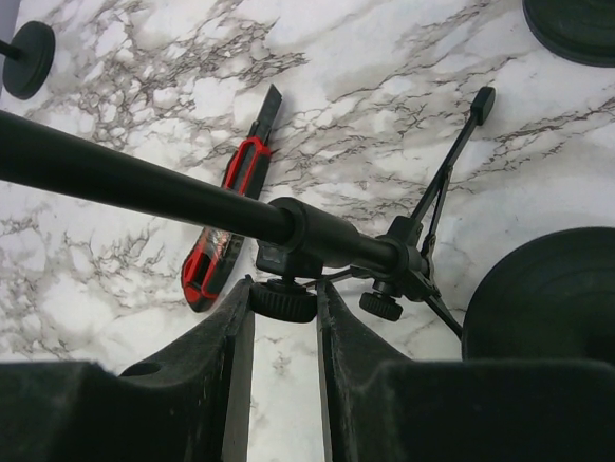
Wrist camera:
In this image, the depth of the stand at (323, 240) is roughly 13 cm.
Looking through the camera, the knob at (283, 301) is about 13 cm away.
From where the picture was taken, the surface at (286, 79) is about 34 cm away.
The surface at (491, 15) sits 26 cm from the camera.
